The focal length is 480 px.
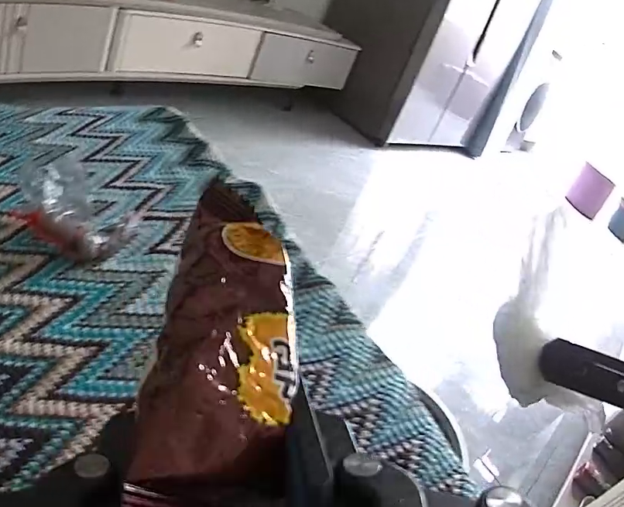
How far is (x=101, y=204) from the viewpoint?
1.145 ft

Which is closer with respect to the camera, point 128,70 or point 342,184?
point 128,70

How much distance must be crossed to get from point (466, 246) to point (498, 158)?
1726 mm

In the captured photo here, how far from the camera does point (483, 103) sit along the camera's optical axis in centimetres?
257.2

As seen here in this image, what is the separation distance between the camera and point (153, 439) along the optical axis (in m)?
0.08

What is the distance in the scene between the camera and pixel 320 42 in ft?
6.31

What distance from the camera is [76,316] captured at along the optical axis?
0.852ft

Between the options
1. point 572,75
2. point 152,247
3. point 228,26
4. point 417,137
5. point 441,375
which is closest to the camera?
point 152,247

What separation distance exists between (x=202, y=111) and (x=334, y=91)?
0.80 metres

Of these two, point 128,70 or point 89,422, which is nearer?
point 89,422

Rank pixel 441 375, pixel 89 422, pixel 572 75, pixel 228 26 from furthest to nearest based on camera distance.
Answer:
pixel 572 75
pixel 228 26
pixel 441 375
pixel 89 422

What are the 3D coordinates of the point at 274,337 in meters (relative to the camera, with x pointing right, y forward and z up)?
(-0.008, 0.104, -0.018)

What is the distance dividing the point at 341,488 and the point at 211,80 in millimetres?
1820

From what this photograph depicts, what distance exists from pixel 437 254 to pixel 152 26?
1233 mm

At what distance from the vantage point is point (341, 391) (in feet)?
0.99

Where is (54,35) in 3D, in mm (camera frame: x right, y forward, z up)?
(-752, 1176, 668)

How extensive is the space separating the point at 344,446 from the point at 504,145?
11.096 feet

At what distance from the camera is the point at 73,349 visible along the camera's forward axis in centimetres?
24.2

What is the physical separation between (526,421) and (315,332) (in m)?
1.07

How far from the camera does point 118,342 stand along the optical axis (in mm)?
260

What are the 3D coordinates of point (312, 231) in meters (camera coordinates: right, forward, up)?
(0.002, 1.388, 0.065)

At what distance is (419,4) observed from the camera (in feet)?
6.11
